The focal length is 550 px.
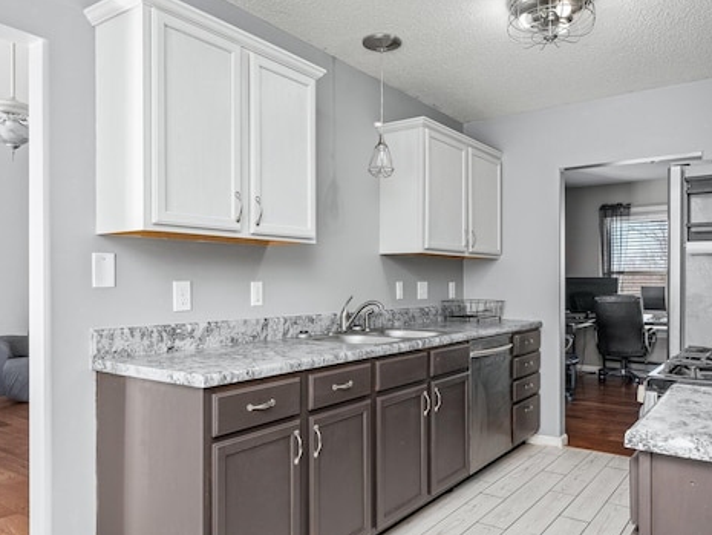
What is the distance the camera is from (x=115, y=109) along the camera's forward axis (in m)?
2.05

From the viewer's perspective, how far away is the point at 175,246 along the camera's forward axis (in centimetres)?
237

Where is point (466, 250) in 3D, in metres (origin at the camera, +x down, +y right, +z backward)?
(-0.12, 0.76, -3.73)

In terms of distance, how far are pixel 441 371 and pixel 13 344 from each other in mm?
4475

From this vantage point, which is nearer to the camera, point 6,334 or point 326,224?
point 326,224

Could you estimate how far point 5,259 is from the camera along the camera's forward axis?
6.07 meters

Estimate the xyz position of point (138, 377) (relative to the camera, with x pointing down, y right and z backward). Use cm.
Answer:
(38, -74, -194)

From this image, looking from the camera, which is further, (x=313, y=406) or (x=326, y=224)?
(x=326, y=224)

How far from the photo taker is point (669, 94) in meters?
3.48

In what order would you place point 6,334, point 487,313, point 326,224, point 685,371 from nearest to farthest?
1. point 685,371
2. point 326,224
3. point 487,313
4. point 6,334

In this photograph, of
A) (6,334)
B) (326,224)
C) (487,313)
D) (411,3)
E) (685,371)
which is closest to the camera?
(685,371)

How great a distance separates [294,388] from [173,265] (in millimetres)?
778

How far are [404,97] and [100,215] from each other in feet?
7.51

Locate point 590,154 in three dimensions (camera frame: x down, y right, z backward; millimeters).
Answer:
(-806, 1669, -3802)

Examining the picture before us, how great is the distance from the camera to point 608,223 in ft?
22.3

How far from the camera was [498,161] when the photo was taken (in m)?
4.16

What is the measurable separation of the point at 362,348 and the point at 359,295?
1.03m

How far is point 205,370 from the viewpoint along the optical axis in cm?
181

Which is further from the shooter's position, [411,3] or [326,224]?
[326,224]

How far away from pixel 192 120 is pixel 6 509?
227 cm

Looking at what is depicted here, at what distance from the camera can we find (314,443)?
82.5 inches

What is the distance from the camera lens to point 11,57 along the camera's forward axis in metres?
4.08

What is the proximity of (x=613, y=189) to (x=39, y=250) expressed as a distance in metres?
6.61
